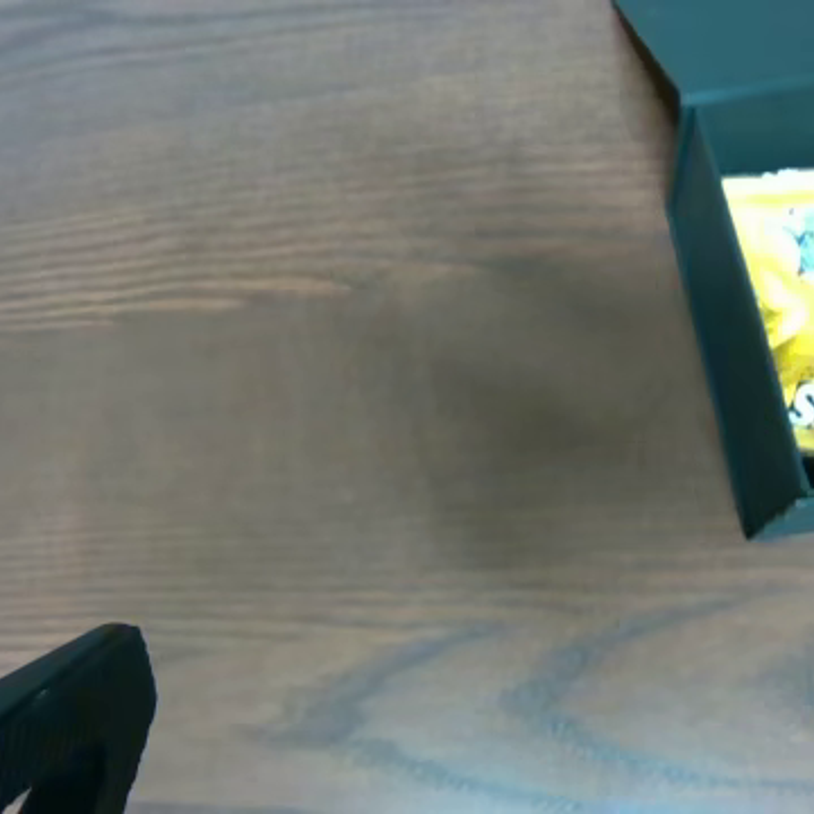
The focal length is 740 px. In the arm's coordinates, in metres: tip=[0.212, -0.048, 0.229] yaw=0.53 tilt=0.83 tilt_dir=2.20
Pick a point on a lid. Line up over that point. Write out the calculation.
Lid: at (729, 46)
Spot straight below the gripper: (537, 684)
Offset right in the image ≈ 0.103 m
Offset up in the image ≈ 0.299 m
Image right, in the arm's axes = (cos(yaw), sin(yaw)) = (cos(0.53), sin(0.53)) = (0.863, 0.506)
Image up, in the arm's axes = (-sin(yaw), cos(yaw)) = (-0.506, 0.863)
Move = offset right · image right + offset up · image up = 0.103 · (0.863, 0.506) + 0.299 · (-0.506, 0.863) = (-0.062, 0.310) m
New position = tip + move = (0.212, -0.048) + (-0.062, 0.310) = (0.150, 0.262) m
Distance to move = √((-0.062)² + 0.310²) = 0.316 m
Lined up to begin with (within 0.02 m)? 0.316 ≥ 0.02, so no
